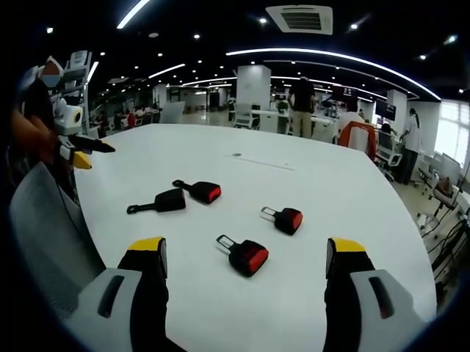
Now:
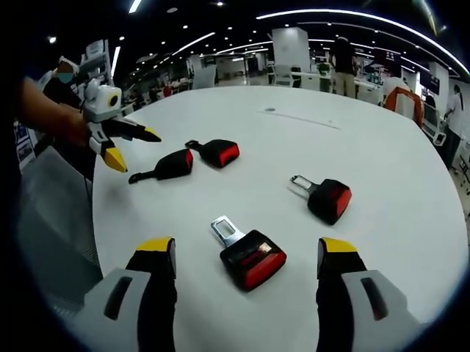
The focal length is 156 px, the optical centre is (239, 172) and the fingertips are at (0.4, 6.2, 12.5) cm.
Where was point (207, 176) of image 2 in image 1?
[199, 209]
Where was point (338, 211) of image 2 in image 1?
[295, 226]
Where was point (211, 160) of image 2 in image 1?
[199, 197]
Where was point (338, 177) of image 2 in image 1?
[294, 207]
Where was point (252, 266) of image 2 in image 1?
[251, 258]
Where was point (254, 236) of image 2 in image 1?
[248, 242]
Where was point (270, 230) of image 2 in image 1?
[254, 241]
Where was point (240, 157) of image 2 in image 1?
[221, 195]
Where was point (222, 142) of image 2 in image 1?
[208, 184]
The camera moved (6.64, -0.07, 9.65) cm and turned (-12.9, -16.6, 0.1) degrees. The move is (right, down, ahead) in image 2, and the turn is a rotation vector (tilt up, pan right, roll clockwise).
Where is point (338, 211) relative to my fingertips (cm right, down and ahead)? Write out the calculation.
Match in image 1: (295, 226)
Lens distortion: too large to triangulate
Depth by eye ≈ 14.7 cm
Right of the camera ≈ 11.3 cm
Down from the camera ≈ 4.5 cm
Offset = (right, down, depth) - fingertips = (11.3, 4.5, 14.7) - (0.4, 6.2, 12.5) = (10.9, -1.7, 2.2) cm
Between the fingers? no
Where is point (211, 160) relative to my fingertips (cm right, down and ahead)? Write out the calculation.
Match in image 1: (199, 197)
Lens distortion: small
Corrected for the turn = (199, 197) rotated by (12.9, 16.6, -0.1) degrees = (245, 161)
Disparity in x = 245 - 211 = 34 px
Pixels from centre = 245 - 239 = 6 px
Depth = (focal length × move right - pixels from centre × move ahead) / disparity = (156 × 6.64 - 6 × 9.65) / 34 = (1035.84 - 57.9) / 34 = 977.94 / 34 = 28.8 cm
Right of the camera ≈ -5.4 cm
Down from the camera ≈ -2.3 cm
Offset = (right, down, depth) - fingertips = (-5.4, -2.3, 28.8) - (0.4, 6.2, 12.5) = (-5.8, -8.5, 16.3) cm
Between the fingers? no
